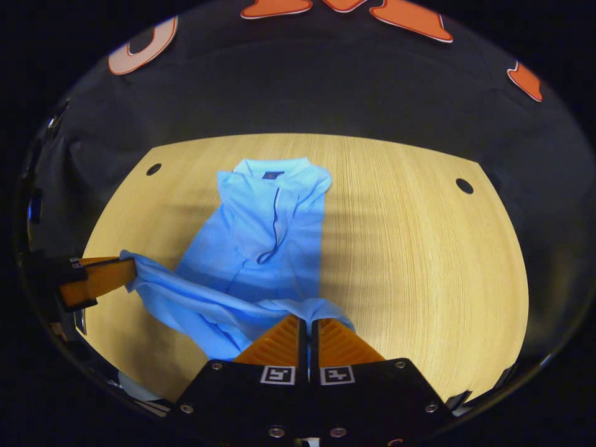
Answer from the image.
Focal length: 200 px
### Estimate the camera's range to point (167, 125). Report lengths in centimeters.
42.5 centimeters.

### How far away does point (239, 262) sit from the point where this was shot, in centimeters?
26.6 centimeters.

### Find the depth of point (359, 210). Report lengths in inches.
12.8 inches.

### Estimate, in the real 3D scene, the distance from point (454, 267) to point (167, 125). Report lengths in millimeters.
783 millimeters.

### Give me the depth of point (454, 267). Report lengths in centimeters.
24.5 centimeters.

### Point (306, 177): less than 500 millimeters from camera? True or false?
True.

